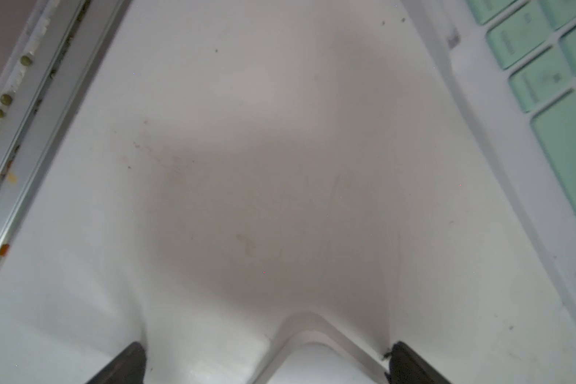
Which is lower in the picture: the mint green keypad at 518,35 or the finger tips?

The finger tips

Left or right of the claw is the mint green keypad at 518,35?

Right

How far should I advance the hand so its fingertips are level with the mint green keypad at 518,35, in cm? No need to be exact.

4 cm

